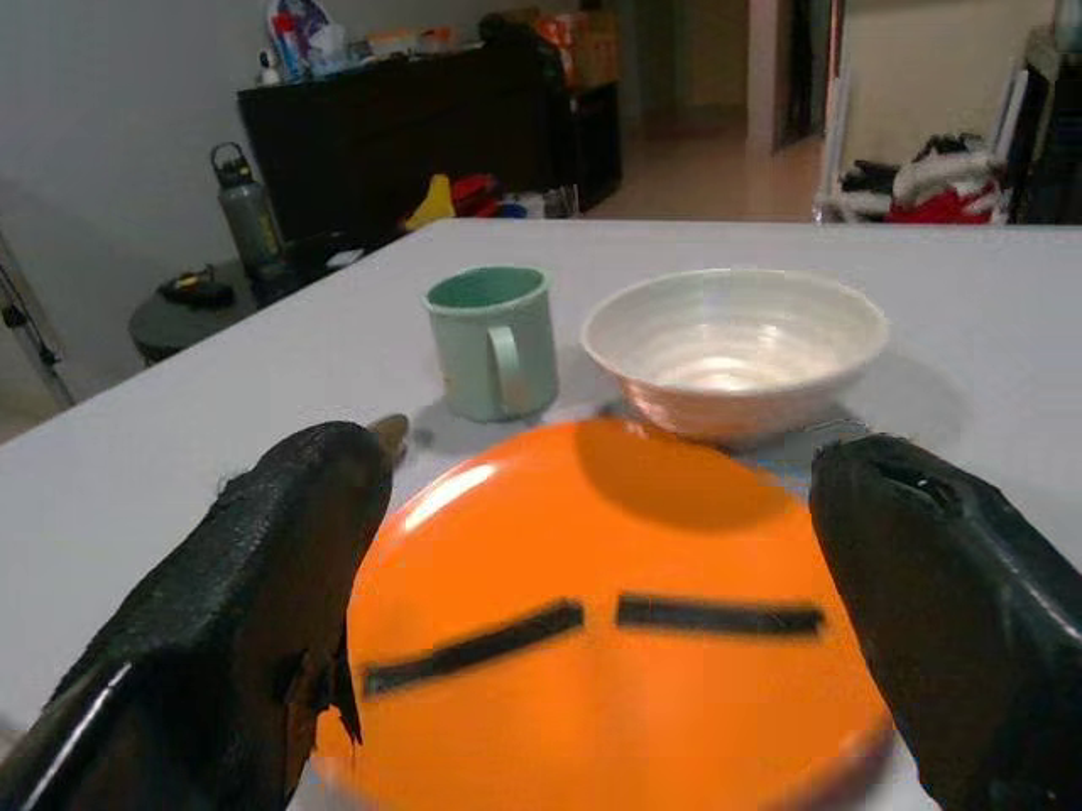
> Quick one: is the mug located at 486,311 under 4.8 centimeters wide? Yes or no?
No
> How far away does the mug located at 486,311 sit from the point where this was shot?
40 centimeters
> Tell me the distance from the camera to the utensil located at 722,355.
43 centimeters
